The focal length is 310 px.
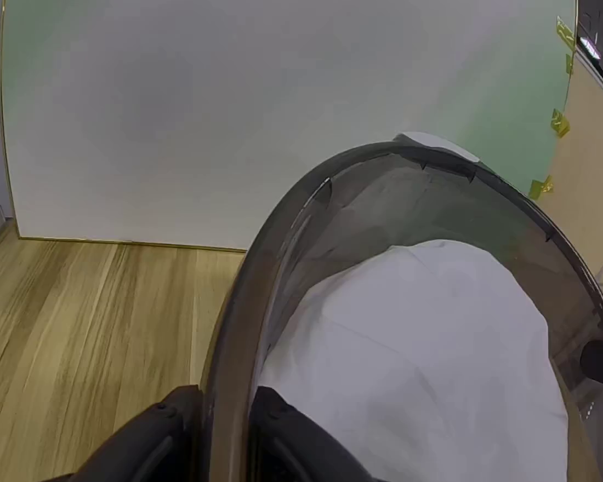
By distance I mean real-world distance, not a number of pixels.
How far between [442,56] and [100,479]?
62.9 cm

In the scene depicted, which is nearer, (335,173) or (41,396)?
(335,173)

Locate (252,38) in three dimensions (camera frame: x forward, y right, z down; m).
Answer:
(0.375, -0.052, -0.284)

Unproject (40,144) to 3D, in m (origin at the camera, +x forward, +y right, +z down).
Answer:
(0.342, -0.382, -0.158)

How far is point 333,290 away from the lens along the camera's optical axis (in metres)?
0.200

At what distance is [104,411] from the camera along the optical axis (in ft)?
0.829

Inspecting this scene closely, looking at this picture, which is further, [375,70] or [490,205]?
[375,70]

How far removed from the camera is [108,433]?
0.235 meters

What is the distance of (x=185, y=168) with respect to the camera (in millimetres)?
441

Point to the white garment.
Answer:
(413, 380)

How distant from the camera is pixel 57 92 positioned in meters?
0.317

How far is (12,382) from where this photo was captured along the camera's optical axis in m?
0.222

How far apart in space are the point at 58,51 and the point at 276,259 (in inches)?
17.74

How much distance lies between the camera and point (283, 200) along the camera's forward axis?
5.84 inches

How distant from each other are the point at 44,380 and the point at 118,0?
503 millimetres

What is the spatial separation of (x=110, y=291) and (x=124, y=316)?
54mm

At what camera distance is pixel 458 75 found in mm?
481

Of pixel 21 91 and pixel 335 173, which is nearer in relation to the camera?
pixel 335 173
